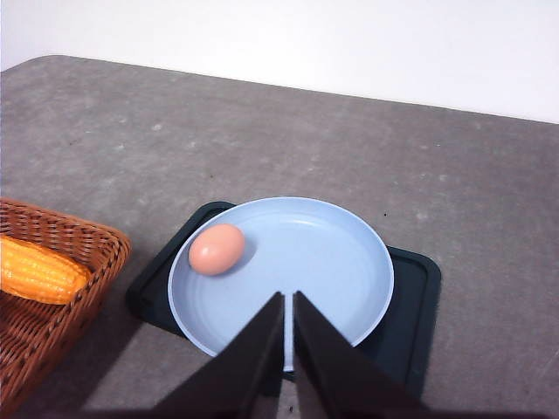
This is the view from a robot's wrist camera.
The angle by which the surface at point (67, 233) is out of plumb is 19 deg.
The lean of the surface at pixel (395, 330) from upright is 90 deg.
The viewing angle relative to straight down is 49 deg.
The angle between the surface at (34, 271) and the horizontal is 24 deg.
